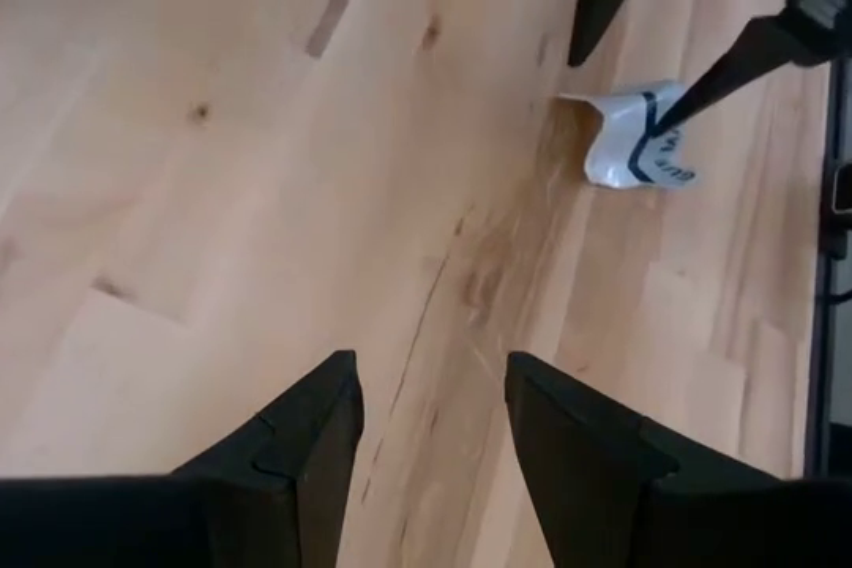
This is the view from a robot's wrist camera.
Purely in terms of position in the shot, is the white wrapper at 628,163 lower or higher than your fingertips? higher
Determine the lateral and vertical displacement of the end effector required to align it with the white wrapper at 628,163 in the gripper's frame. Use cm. 13.6cm right / 2.1cm up
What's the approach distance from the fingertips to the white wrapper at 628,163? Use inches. 8.8in
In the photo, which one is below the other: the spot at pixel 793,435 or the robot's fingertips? the spot at pixel 793,435
